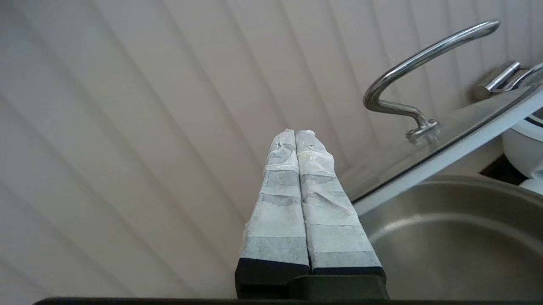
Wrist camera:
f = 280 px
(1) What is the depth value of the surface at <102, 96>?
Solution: 36.1 cm
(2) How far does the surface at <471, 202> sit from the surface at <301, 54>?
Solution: 35.2 cm
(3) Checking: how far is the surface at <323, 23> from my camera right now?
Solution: 43.5 cm
